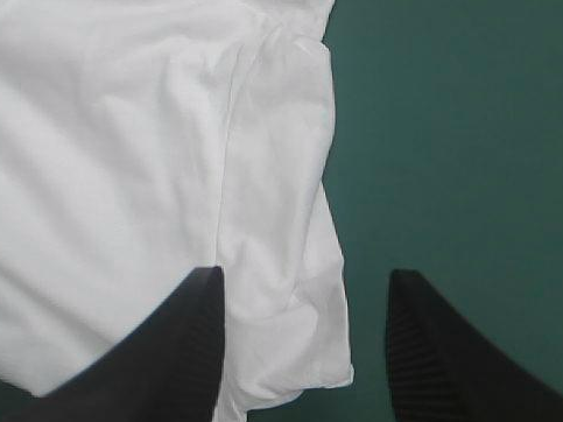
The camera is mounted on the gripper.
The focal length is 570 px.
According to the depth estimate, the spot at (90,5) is 364 millimetres from the camera.
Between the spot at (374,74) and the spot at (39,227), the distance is 230 millimetres.
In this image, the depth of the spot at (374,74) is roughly 366 millimetres.
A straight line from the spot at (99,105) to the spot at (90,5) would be 65 millimetres long.
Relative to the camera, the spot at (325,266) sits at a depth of 358 millimetres.
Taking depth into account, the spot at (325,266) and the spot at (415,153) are 91 millimetres apart.
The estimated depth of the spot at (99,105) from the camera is 365 millimetres.
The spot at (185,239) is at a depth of 360 millimetres.
